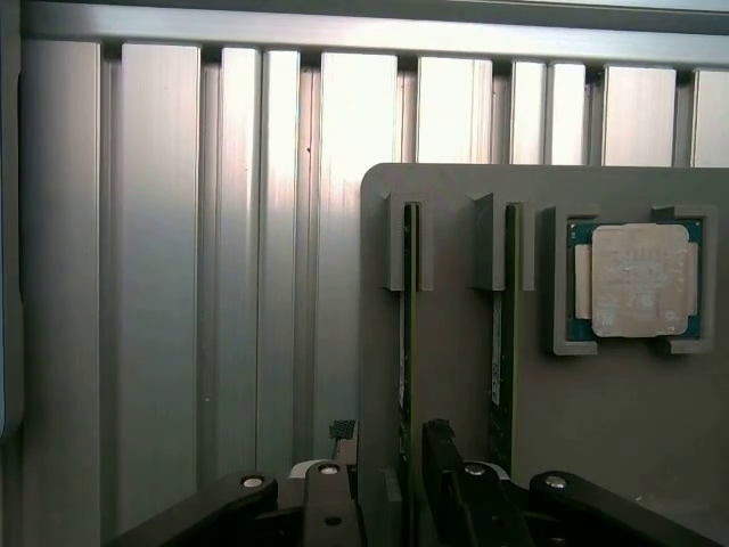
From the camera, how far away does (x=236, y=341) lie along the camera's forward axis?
184mm

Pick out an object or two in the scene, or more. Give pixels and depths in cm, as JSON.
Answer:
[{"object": "grey holder", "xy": [457, 285], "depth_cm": 18.0}, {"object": "ram", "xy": [409, 331], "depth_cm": 16.5}, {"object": "square processor chip", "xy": [637, 280], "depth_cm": 17.0}]

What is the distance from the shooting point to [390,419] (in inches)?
7.15

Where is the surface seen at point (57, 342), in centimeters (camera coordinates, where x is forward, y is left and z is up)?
(18.0, 12.4, -2.6)

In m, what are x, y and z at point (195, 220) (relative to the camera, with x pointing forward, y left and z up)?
(0.182, 0.068, 0.024)

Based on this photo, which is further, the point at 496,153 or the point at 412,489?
the point at 496,153

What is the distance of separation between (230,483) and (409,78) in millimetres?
166

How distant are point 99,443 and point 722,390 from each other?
26.0cm

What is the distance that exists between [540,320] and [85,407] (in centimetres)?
18.8

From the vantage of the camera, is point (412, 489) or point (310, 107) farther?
point (310, 107)

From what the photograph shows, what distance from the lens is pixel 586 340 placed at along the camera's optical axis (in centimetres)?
17.3

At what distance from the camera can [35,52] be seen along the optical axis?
0.176m

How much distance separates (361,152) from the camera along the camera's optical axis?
184 mm

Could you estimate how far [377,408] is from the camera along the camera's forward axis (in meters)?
0.182

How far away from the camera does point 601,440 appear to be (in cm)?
18.5

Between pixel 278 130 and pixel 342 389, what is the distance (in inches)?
4.31

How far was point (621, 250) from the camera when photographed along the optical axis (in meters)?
0.169
